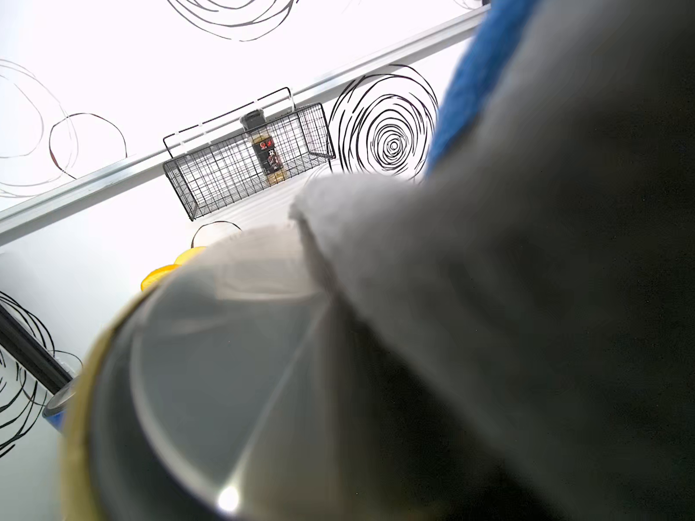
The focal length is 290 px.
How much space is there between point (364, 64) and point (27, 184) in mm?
683

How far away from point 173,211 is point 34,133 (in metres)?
0.241

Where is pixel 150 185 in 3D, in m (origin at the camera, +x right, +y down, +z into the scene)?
(-0.395, -0.141, 0.551)

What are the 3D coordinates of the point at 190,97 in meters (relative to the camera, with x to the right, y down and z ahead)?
(-0.302, -0.293, 0.537)

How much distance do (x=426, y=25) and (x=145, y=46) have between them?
1.924ft

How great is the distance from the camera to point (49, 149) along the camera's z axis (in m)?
0.469

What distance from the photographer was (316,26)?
0.594 metres

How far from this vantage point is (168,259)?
23.79 inches

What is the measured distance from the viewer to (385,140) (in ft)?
2.409

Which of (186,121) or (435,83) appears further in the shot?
(435,83)

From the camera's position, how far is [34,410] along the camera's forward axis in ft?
1.640

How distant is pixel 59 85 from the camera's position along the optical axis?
1.489 feet

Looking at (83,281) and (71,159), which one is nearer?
(71,159)

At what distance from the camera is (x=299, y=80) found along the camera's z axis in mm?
608

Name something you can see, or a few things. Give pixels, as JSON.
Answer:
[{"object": "steel lid", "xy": [224, 361]}, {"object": "cloth", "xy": [494, 270]}]

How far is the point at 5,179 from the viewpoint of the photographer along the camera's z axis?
455 mm

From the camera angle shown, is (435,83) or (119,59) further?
(435,83)

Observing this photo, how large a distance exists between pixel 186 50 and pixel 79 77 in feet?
0.606
